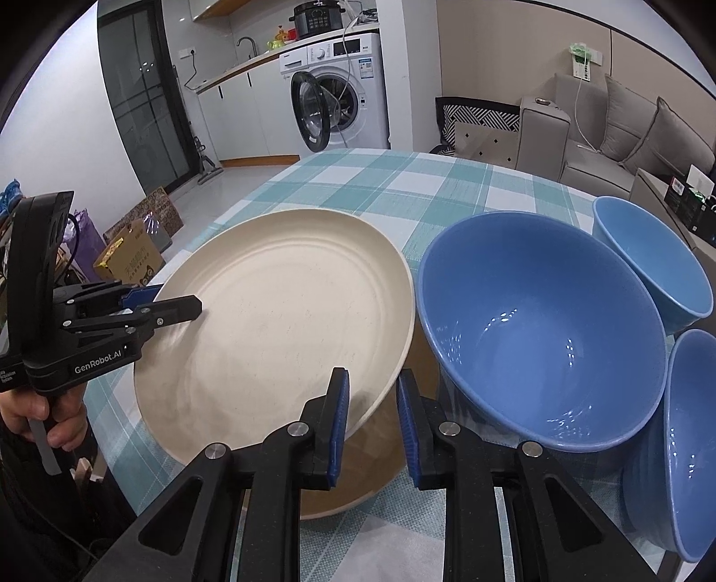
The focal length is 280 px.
- In three-dimensional space, how far apart are the spot at (364, 541) and the spot at (343, 82)? Reply in plain English.
- The direct distance between the spot at (364, 541) and the spot at (343, 82) works out to 1.559 m.
- In three-dimensional space, how far apart are the spot at (219, 247) and the spot at (340, 106)? Reply in plain English.
- The direct distance between the spot at (219, 247) and the spot at (340, 106) works out to 1.355 m.
- In three-dimensional space, how far apart are the spot at (398, 166) and the spot at (316, 246)? Reply in plain English.
- The direct distance between the spot at (398, 166) and the spot at (316, 246) works out to 0.333 m.
- Please tell me the depth of the spot at (340, 106) as seen from the camera. Reply in plain English.
- The spot at (340, 106) sits 1.121 m from the camera.
- distance camera the spot at (364, 541)
Reply in plain English.
- In camera coordinates, the spot at (364, 541) has a depth of 0.124 m.
- Determine whether the spot at (398, 166) or the spot at (219, 247) is closer to the camera. Reply in plain English.
- Of the spot at (219, 247) and the spot at (398, 166), the one nearer the lens is the spot at (219, 247).
- Is the spot at (316, 246) or the spot at (394, 162) the nearer one? Reply in plain English.
- Of the spot at (316, 246) and the spot at (394, 162), the lower depth value goes to the spot at (316, 246).
- Need depth of the spot at (343, 82) from the camera. Reply in plain English.
- The distance from the camera to the spot at (343, 82) is 1.010 m.
